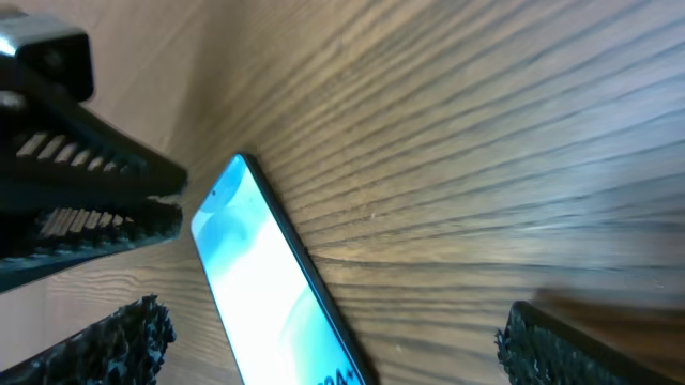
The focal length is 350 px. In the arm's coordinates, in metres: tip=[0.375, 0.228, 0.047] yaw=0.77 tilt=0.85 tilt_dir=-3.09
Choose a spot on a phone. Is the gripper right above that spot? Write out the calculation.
Phone: at (295, 348)
Where the gripper would land: (431, 289)
Gap right in the picture ≈ -0.067 m
Gap up in the picture ≈ -0.036 m
Picture right, in the arm's axes = (cos(yaw), sin(yaw)) = (cos(0.77), sin(0.77)) = (0.718, 0.696)
Picture up, in the arm's axes = (-sin(yaw), cos(yaw)) = (-0.696, 0.718)
Move = gap right × picture right + gap up × picture up = -0.067 × (0.718, 0.696) + (-0.036) × (-0.696, 0.718) = (-0.023, -0.072) m
Target = tip + move = (0.375, 0.228) + (-0.023, -0.072) = (0.352, 0.156) m
Length of the move = √((-0.023)² + (-0.072)²) = 0.076 m
Lined up (within 0.02 m)? 0.076 ≥ 0.02, so no
